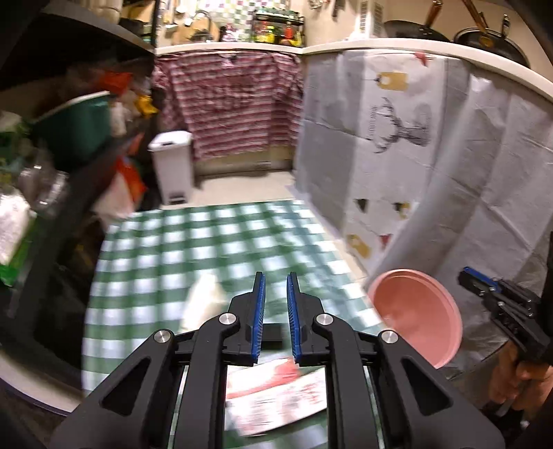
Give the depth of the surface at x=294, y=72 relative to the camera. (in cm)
about 95.8 centimeters
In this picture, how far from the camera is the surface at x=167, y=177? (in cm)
about 93.3 centimeters
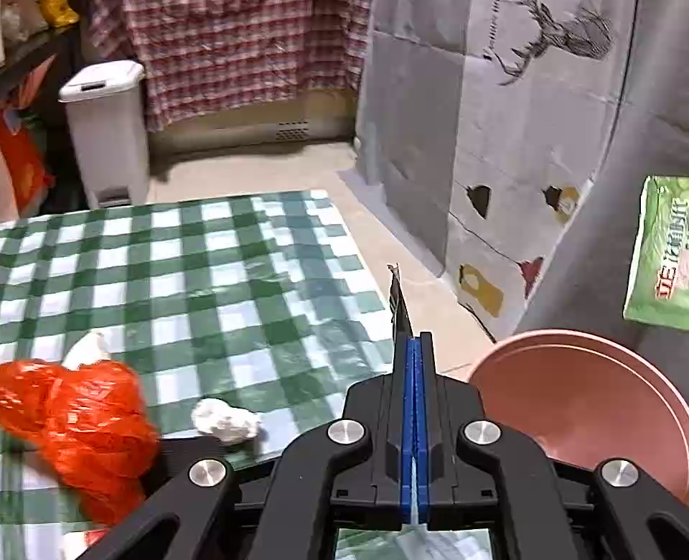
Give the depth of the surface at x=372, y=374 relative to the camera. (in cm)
about 33.7 centimeters
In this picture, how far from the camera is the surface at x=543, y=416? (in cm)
about 47.2 centimeters
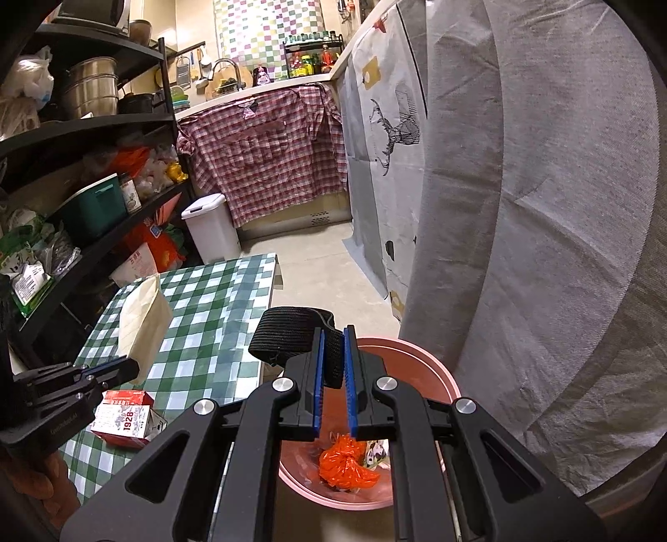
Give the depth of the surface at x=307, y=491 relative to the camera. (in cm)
about 19.6 centimeters
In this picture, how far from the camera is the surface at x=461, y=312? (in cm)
about 34.3 centimeters
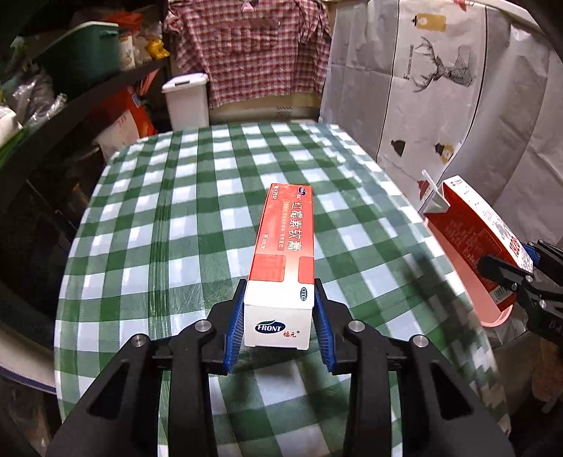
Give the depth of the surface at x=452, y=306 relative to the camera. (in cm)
about 17.6 centimeters
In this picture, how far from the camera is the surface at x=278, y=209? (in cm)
about 15.1 centimeters
